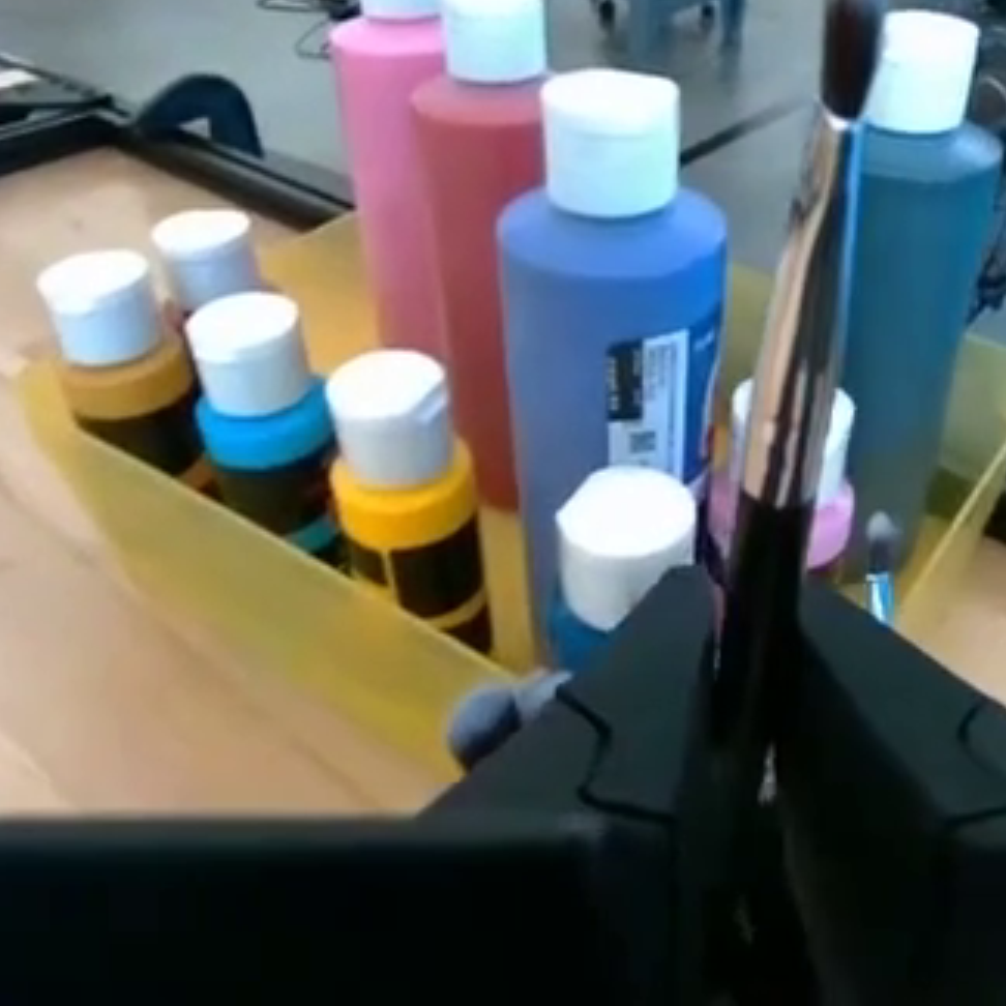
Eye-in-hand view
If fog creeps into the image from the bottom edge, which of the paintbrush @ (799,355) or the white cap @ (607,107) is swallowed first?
the paintbrush
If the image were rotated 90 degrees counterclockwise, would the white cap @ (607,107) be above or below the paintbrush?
below
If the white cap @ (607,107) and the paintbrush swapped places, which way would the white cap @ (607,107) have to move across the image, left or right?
right
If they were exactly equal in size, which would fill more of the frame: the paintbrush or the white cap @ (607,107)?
the paintbrush
